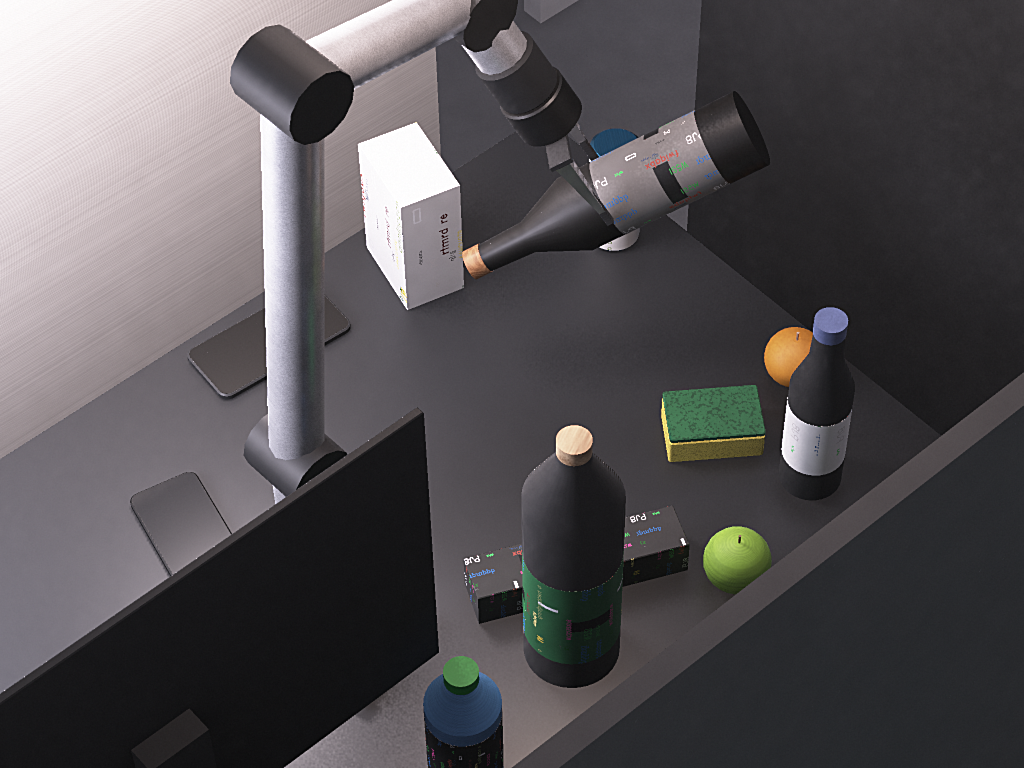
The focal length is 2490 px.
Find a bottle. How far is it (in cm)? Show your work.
Location: (463, 718)
Edges: (424, 713), (501, 711)
Size in the image = √((501 − 424)² + (713 − 711)²) = 77 px
True size ≈ 6.5 cm
Distance from the camera = focal length × true size / size in the image = 2490 × 6.5 / 77 = 210.2 cm
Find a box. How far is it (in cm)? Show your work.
Location: (412, 215)
Edges: (405, 126), (420, 304)
Size in the image = √((420 − 405)² + (304 − 126)²) = 179 px
True size ≈ 18.4 cm
Distance from the camera = focal length × true size / size in the image = 2490 × 18.4 / 179 = 256.0 cm
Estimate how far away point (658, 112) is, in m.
4.025
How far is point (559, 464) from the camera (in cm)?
204.1
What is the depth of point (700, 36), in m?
2.844
